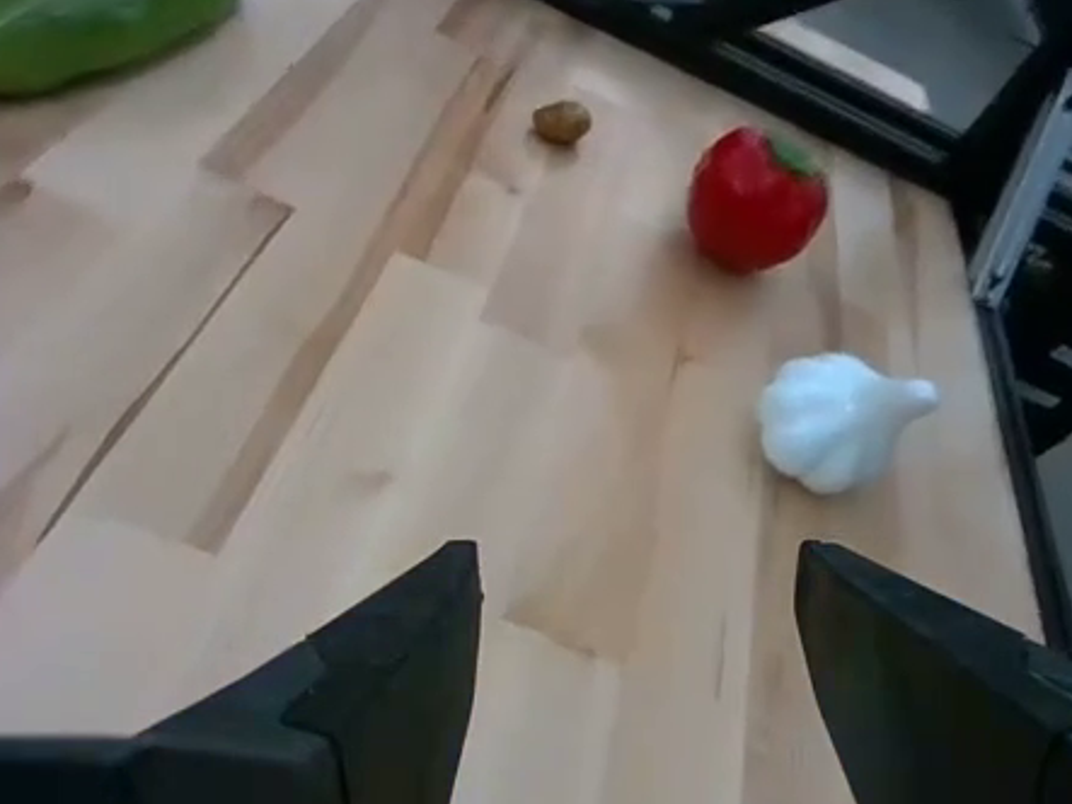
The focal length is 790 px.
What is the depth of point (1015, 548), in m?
0.365
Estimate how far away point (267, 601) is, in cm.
23.0
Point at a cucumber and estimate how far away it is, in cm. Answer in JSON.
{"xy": [13, 44], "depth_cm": 28.8}
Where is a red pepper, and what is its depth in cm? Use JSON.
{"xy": [761, 187], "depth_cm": 36.6}
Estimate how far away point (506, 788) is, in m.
0.224
